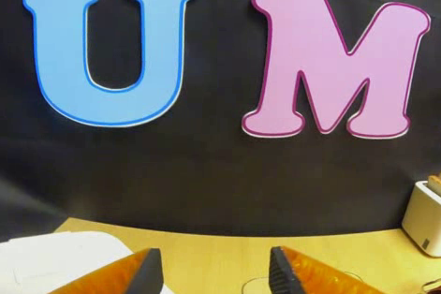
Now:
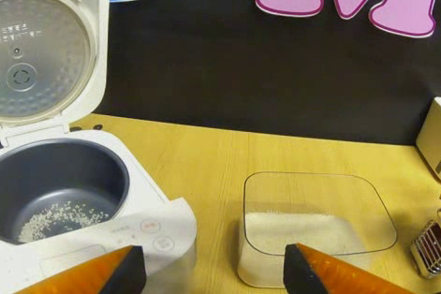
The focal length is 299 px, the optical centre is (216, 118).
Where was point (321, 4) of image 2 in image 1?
[302, 123]
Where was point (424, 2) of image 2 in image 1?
[398, 103]
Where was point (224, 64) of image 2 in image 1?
[215, 179]
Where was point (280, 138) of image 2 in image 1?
[271, 239]
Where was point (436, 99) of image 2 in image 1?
[417, 184]
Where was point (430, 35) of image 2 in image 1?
[405, 132]
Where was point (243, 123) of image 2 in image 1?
[235, 229]
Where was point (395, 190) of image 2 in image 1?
[385, 274]
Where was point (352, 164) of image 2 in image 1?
[342, 256]
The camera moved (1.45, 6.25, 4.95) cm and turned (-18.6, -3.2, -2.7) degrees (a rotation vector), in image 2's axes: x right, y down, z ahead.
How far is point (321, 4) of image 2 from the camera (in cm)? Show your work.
In image 1: (302, 123)
Lens distortion: too large to triangulate
Estimated depth ≈ 45.3 cm
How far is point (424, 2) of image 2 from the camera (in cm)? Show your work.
In image 1: (398, 103)
Lens distortion: too large to triangulate
Estimated depth ≈ 41.1 cm
